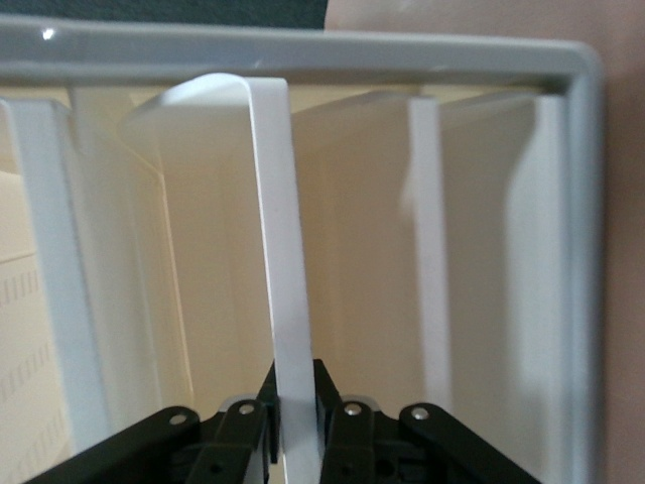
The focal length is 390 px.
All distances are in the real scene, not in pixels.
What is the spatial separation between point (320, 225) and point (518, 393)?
0.526 feet

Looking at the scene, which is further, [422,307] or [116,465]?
[422,307]

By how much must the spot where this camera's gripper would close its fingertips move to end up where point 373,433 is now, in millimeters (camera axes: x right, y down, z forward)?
(24, -10, -56)

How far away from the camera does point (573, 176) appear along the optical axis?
0.179 meters

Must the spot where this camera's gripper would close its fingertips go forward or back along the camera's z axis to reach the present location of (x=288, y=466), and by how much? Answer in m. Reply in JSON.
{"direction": "back", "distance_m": 0.038}

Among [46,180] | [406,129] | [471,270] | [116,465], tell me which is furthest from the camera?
[471,270]

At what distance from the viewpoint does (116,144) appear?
6.72 inches

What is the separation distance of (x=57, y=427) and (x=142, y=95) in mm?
255

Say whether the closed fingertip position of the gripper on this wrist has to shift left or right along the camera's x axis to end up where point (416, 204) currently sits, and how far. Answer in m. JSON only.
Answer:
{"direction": "right", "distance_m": 0.048}

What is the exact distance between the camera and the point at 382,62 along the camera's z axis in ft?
0.453

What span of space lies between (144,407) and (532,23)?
274 millimetres

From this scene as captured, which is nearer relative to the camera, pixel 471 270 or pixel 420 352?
pixel 420 352

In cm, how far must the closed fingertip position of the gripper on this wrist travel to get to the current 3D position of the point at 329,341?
13.0

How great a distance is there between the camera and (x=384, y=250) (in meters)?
0.199

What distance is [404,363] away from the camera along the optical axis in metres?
0.191

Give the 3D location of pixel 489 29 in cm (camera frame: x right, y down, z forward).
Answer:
(10.2, -13.5, 24.1)

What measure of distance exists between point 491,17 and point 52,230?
10.20 inches

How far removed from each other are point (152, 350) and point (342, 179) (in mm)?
142

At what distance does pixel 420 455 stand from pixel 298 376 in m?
0.042

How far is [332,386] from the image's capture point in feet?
0.436

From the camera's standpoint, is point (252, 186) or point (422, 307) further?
point (252, 186)

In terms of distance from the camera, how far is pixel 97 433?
12.7 cm

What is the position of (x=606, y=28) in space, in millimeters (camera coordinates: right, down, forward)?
(126, -97, 174)

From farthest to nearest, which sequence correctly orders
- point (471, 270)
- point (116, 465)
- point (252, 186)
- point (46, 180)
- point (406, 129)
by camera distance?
point (252, 186) > point (471, 270) > point (406, 129) > point (46, 180) > point (116, 465)

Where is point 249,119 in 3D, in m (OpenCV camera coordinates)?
(-0.030, -0.049, 0.151)

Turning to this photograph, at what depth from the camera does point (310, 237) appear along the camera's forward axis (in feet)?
0.951

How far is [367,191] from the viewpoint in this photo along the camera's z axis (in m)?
0.210
